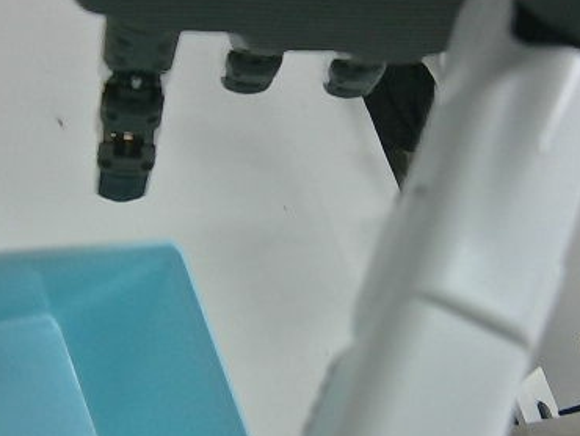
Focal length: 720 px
measured depth of the surface at column 102, row 2 - 9 cm
measured depth of the surface at column 486, row 292 - 6 cm
measured depth of the surface at column 392, row 279 - 7 cm
